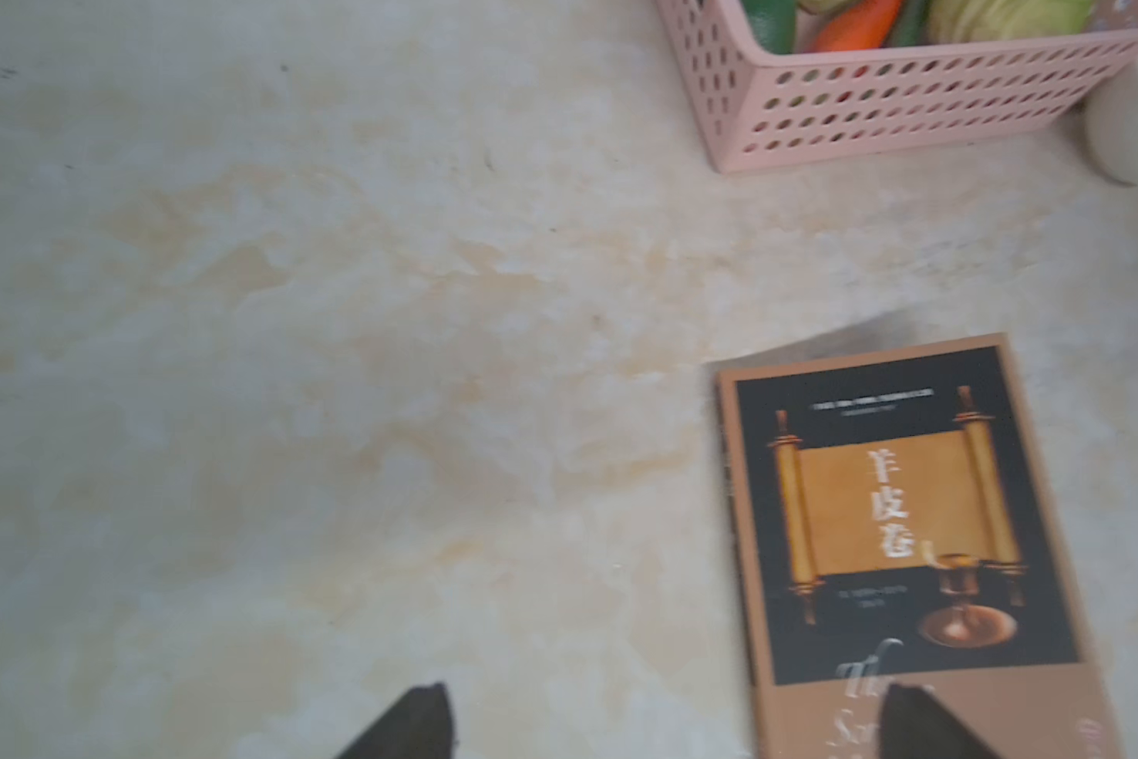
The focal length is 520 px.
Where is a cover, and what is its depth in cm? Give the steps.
Position in the image: (906, 578)
Edge pixels: (747, 625), (1075, 587)
Span in pixels = sqrt((1075 - 747)^2 + (625 - 587)^2) = 330 px
Physical span ≈ 14.1 cm
Distance from the camera = focal length * physical span / span in pixels = 520 * 14.1 / 330 = 22.2 cm
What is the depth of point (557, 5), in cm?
32.9
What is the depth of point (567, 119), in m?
0.310
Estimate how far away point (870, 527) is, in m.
0.240
